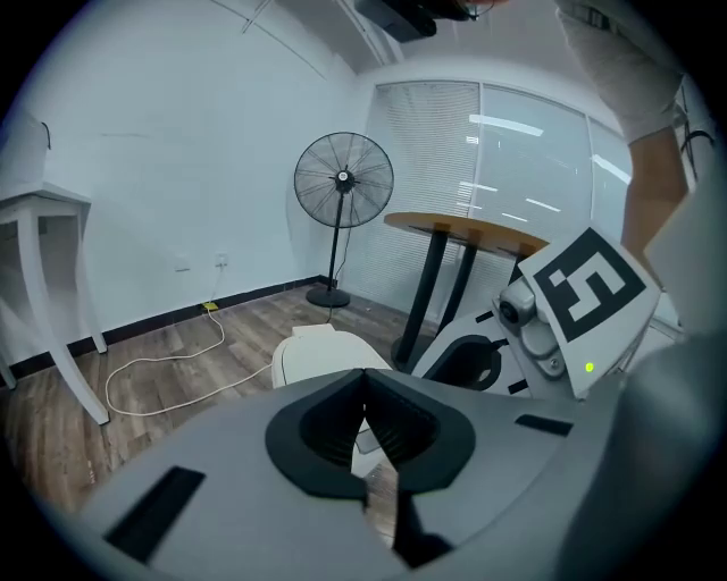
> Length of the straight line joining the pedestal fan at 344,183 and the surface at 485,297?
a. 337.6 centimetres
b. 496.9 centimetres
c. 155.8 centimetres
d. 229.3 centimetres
c
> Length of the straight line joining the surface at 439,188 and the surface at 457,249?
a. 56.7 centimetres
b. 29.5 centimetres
a
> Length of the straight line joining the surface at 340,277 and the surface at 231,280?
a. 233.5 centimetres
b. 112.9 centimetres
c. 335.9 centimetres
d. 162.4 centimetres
b
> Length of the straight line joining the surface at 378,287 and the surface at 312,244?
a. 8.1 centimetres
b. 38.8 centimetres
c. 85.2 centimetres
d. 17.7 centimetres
c
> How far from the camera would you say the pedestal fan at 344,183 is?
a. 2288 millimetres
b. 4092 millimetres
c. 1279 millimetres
c
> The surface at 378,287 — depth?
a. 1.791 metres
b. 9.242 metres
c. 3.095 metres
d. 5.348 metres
a
